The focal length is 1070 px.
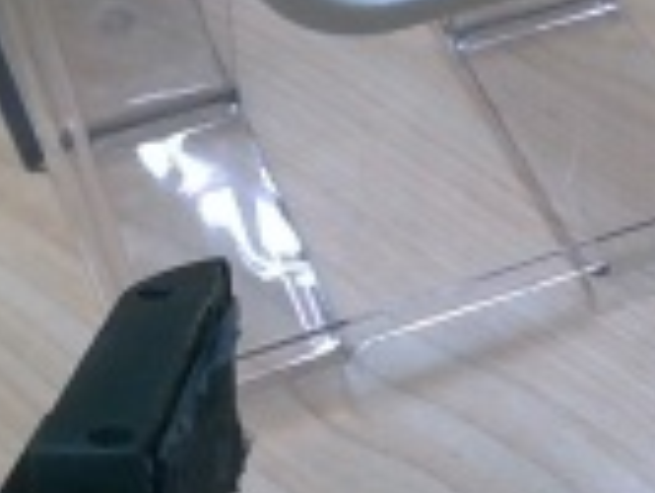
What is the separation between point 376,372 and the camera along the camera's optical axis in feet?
0.713

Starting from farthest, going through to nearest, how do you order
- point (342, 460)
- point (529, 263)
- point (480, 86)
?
1. point (480, 86)
2. point (529, 263)
3. point (342, 460)

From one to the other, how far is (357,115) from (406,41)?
28mm

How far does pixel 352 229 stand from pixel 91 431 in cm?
16.7

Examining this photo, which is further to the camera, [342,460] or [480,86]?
[480,86]

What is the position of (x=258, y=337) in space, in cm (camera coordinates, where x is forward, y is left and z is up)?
(22.3, 1.4, -1.9)

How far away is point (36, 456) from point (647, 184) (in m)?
0.196

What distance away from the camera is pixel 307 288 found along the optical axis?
0.753 feet

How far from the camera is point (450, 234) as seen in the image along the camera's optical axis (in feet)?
0.777

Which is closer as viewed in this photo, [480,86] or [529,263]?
[529,263]

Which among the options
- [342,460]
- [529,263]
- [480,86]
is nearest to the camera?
[342,460]

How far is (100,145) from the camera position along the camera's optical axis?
0.828 feet

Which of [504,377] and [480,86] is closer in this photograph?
[504,377]

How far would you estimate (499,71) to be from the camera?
26.4cm

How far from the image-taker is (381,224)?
0.239 metres

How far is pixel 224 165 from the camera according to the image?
9.81 inches

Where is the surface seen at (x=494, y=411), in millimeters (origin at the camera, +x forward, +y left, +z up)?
(211, -33, -33)

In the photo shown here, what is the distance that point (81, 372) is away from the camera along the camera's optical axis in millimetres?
83

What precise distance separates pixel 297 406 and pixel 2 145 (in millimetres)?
98

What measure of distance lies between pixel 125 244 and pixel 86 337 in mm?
24

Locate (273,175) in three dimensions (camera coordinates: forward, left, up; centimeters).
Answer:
(24.7, 1.2, 1.6)

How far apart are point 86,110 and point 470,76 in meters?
0.093

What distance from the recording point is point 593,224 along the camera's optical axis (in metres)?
0.236
